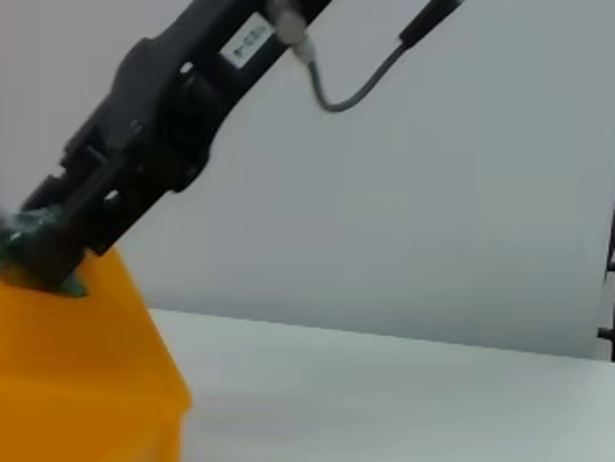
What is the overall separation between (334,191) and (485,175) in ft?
0.315

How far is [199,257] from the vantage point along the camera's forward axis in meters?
0.832

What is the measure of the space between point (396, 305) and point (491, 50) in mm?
172

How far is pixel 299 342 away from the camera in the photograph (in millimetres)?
781

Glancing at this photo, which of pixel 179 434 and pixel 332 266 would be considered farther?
pixel 332 266

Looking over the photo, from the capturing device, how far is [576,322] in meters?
0.802

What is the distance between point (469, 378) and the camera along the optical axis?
28.72 inches

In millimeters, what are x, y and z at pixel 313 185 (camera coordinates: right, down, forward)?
(4, -29, 808)

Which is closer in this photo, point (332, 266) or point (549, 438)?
point (549, 438)

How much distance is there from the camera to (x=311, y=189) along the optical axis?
2.653 ft

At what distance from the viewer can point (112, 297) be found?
0.493 metres

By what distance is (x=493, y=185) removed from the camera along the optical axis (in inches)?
31.09

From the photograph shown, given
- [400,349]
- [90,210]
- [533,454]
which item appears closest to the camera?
[90,210]

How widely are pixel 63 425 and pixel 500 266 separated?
1.229ft

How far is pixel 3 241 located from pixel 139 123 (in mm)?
67

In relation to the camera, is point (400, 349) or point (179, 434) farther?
point (400, 349)

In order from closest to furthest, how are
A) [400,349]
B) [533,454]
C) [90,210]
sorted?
1. [90,210]
2. [533,454]
3. [400,349]

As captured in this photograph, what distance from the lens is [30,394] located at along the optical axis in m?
0.507

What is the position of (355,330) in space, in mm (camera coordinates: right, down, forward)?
(31, 65, 826)

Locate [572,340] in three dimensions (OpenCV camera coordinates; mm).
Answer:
(170, 71, 805)

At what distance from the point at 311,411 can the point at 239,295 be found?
182 millimetres

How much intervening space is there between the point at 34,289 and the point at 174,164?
0.073 m

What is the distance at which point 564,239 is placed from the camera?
79.0 centimetres
